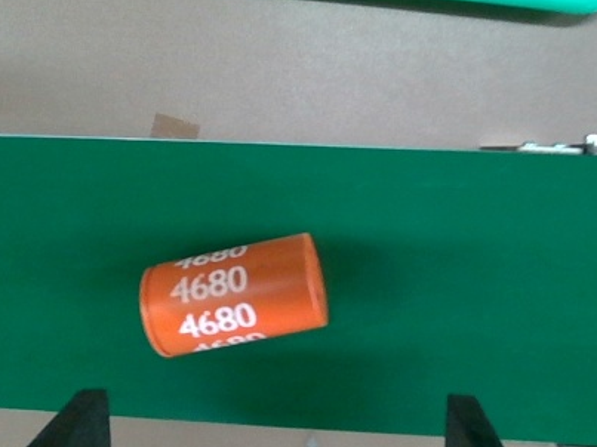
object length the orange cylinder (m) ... 0.080
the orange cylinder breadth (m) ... 0.041
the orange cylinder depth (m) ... 0.243
